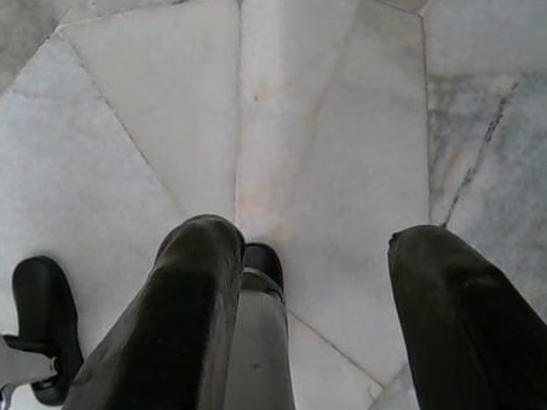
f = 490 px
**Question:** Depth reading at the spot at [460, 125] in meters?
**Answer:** Around 0.624 m.

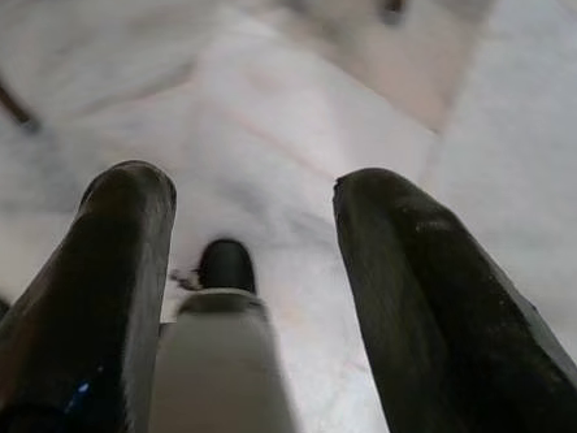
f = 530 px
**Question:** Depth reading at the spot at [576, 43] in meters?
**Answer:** Around 0.657 m.

